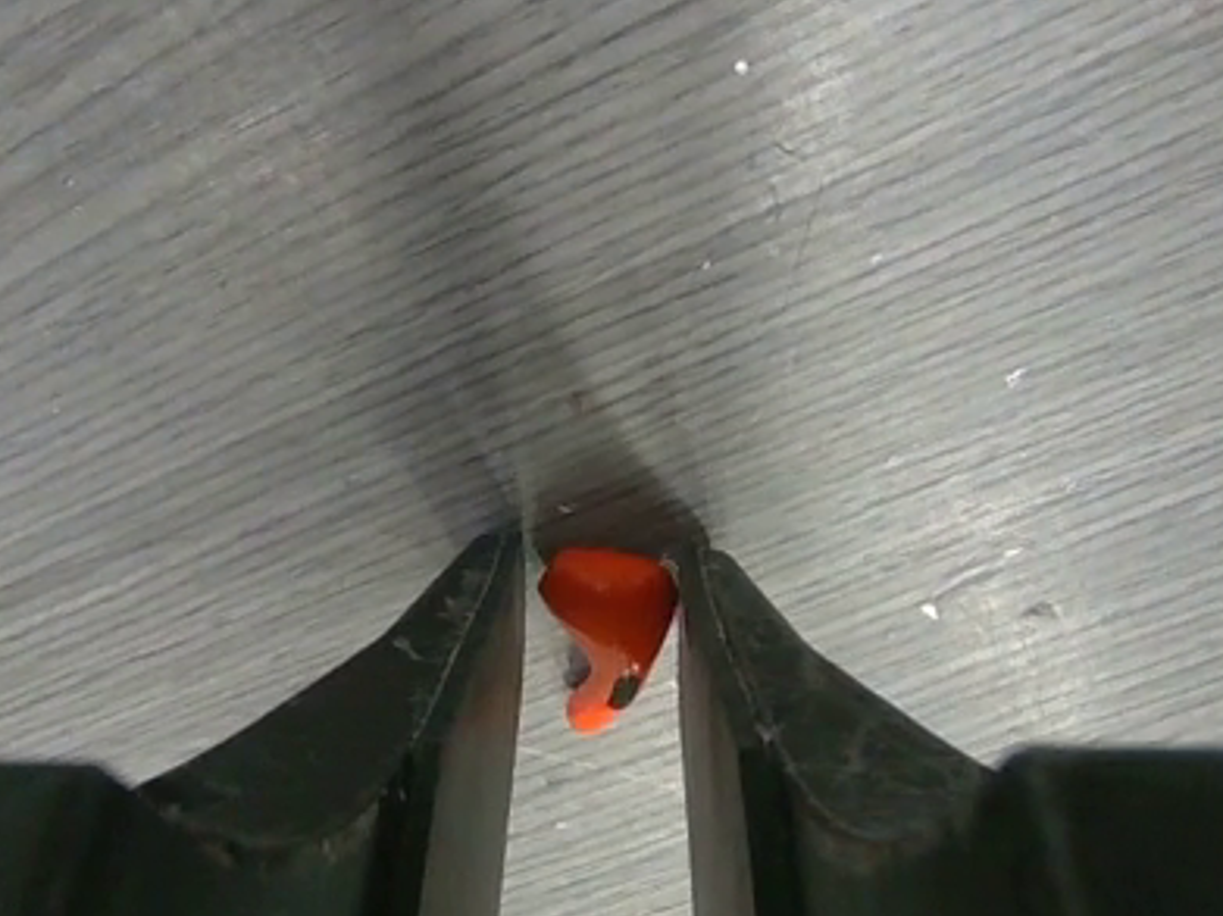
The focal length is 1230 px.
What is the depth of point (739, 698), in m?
0.093
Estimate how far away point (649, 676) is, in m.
0.164
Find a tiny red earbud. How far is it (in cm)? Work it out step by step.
Pixel: (605, 623)
Endpoints: (597, 547), (633, 699)
Span in the image = √((633 − 597)² + (699 − 547)²) = 156 px
Actual span ≈ 2.0 cm
Depth = focal length × actual span ÷ span in the image = 1230 × 2.0 ÷ 156 = 15.8 cm
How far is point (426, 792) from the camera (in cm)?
7.4
